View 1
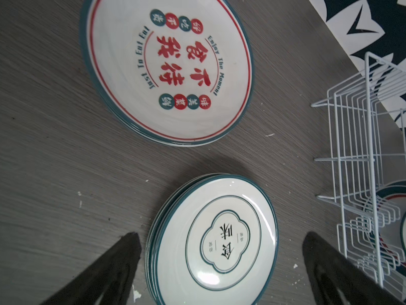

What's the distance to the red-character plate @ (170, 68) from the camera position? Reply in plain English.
20.6 centimetres.
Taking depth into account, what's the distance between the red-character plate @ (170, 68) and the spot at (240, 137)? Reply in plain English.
Roughly 14.6 centimetres in a straight line.
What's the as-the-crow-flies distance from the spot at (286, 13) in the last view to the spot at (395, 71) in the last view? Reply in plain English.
About 39.1 centimetres apart.
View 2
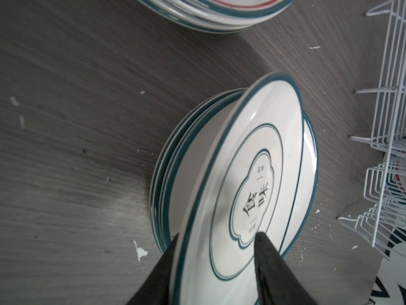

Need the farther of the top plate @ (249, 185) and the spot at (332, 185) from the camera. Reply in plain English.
The spot at (332, 185).
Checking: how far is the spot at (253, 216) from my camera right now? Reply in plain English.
Roughly 13.7 centimetres.
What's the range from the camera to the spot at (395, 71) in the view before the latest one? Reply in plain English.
The depth is 43.0 centimetres.
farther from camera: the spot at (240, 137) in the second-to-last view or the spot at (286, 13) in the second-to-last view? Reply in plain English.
Farther: the spot at (286, 13) in the second-to-last view
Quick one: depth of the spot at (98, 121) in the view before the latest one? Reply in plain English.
20.7 centimetres or so.
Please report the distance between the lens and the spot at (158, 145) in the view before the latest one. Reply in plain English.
About 23.1 centimetres.
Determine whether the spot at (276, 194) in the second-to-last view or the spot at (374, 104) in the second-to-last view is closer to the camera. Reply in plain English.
Going with the spot at (276, 194) in the second-to-last view.
